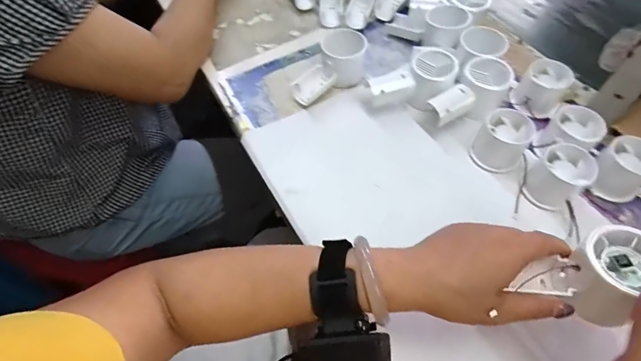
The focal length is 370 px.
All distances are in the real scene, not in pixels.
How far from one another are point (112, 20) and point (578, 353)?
571 millimetres

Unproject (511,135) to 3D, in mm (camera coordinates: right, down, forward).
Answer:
(214, -51, 413)

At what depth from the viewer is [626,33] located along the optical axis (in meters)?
0.407

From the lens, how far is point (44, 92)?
456 millimetres

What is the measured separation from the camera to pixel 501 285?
0.859ft

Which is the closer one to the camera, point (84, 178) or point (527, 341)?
point (527, 341)

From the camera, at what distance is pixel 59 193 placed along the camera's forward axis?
54.0 cm

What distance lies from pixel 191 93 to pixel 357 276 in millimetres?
753

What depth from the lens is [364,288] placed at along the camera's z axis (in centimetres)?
27.3

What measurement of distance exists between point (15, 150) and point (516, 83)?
65.6 cm

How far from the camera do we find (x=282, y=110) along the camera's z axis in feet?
1.602

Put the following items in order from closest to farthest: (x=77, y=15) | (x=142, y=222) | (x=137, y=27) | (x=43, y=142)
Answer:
(x=77, y=15)
(x=137, y=27)
(x=43, y=142)
(x=142, y=222)

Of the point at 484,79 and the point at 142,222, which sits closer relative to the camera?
the point at 484,79

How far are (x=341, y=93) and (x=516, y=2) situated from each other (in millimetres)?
381

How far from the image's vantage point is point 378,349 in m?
0.291

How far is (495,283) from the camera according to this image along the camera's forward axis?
26.1cm

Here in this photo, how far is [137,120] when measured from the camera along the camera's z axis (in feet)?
1.922

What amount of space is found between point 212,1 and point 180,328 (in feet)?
1.572

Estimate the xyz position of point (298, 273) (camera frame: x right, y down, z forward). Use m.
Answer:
(-0.018, 0.073, 0.292)

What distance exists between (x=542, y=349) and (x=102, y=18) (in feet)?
1.821

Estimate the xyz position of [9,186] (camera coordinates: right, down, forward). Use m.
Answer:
(-0.423, 0.008, 0.501)

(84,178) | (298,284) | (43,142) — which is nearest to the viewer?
(298,284)
